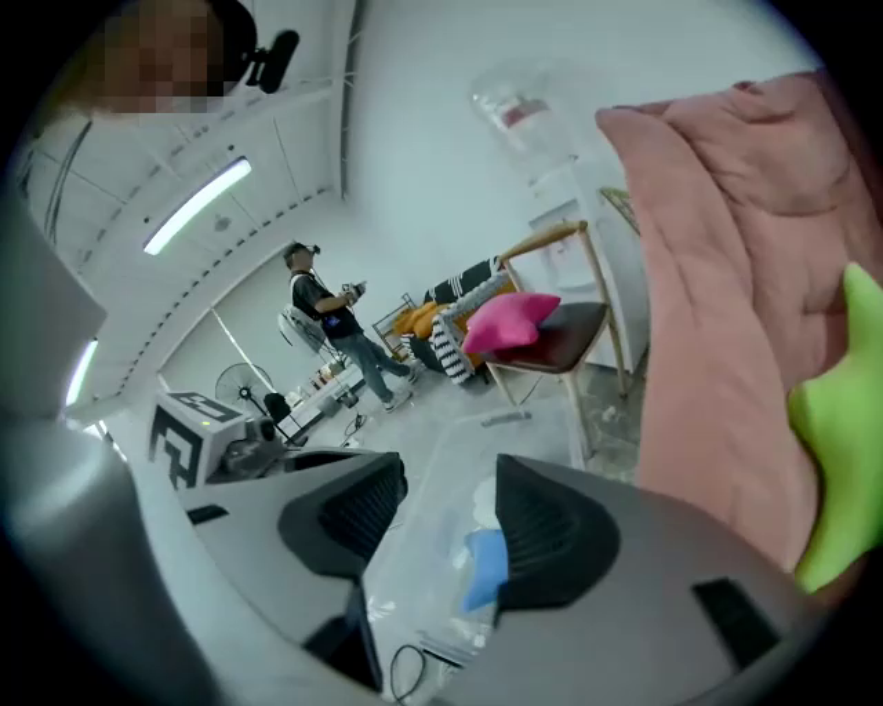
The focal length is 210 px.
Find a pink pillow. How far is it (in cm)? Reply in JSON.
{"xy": [507, 320], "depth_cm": 56.2}
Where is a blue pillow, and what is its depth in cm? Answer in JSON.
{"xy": [486, 545], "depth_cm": 33.6}
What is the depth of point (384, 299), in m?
3.06
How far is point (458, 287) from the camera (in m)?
1.89
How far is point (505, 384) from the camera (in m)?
0.81
